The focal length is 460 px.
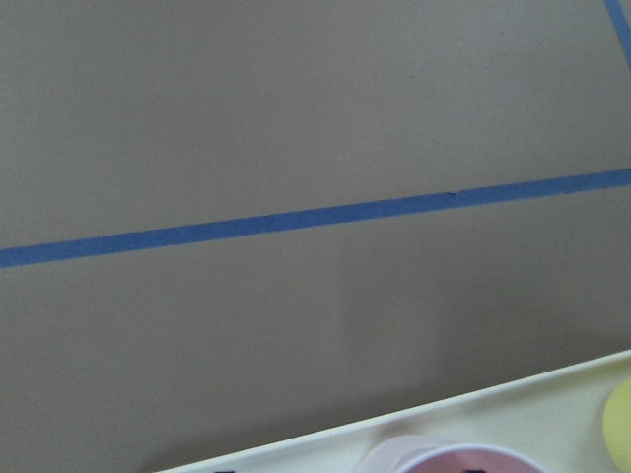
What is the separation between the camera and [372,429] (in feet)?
0.71

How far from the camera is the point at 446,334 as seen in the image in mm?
234

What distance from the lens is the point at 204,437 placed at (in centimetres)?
21.7

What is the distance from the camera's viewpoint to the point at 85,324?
0.23m

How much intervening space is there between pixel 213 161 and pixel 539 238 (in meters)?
0.18

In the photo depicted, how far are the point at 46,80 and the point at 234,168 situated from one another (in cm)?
12.1

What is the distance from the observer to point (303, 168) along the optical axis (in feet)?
0.83

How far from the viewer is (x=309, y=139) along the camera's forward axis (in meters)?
0.26

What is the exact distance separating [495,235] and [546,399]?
0.283 ft

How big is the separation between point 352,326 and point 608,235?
151 millimetres

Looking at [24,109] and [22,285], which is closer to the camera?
[22,285]

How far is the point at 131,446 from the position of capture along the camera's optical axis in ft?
0.70

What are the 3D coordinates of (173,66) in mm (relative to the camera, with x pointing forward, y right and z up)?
(267, -83, 101)

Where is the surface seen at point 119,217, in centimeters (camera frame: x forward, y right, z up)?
(24.3, -10.4, 1.2)

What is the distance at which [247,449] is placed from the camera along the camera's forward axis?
215mm

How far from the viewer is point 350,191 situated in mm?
252

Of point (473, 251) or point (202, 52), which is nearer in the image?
point (473, 251)

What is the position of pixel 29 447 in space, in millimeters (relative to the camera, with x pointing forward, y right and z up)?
(212, -134, -97)

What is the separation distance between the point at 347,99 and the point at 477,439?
19.3cm

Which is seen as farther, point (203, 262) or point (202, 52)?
point (202, 52)

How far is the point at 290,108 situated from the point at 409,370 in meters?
0.16
